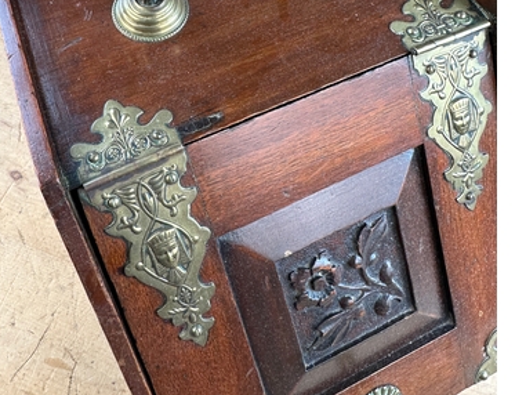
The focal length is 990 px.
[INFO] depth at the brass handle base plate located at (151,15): 27.1 inches
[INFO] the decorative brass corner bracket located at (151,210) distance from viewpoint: 25.5 inches
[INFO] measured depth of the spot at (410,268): 28.7 inches
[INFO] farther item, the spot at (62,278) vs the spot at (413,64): the spot at (62,278)
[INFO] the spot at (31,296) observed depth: 31.5 inches
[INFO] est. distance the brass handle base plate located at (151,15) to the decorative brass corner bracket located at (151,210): 5.4 inches
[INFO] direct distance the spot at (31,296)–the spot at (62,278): 1.1 inches
